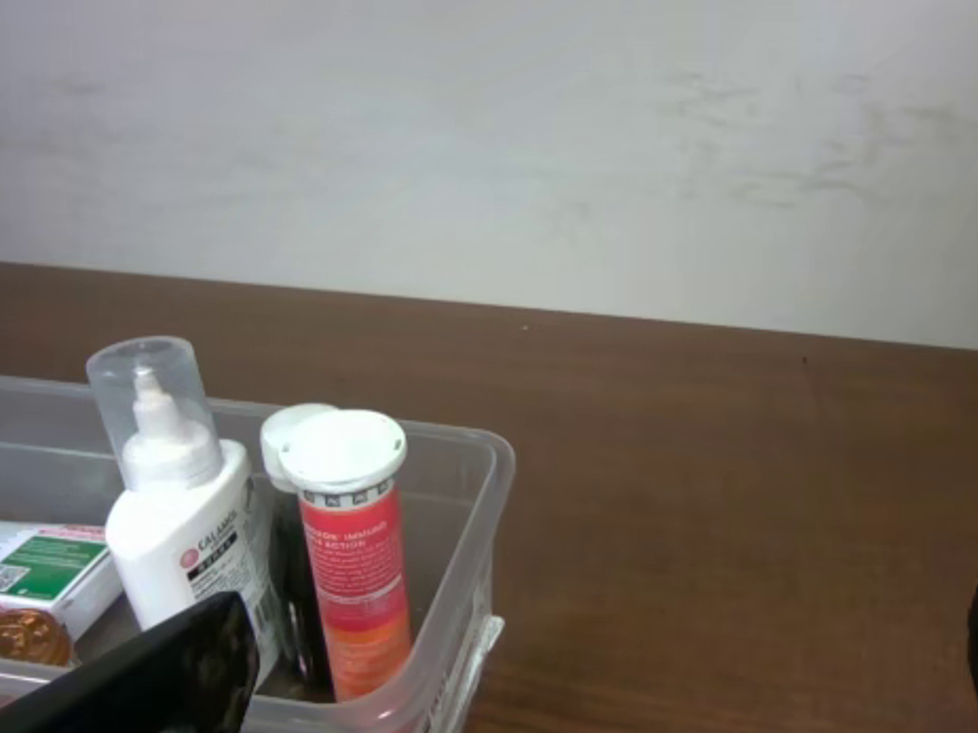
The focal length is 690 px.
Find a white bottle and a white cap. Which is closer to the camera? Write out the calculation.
White bottle: pixel (191, 529), depth ≈ 22.8 cm
White cap: pixel (345, 450), depth ≈ 19.0 cm
Comparison: 19.0 < 22.8
Closer to the camera: white cap
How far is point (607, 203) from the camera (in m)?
0.59
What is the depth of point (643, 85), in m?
0.54
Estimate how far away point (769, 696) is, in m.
0.28
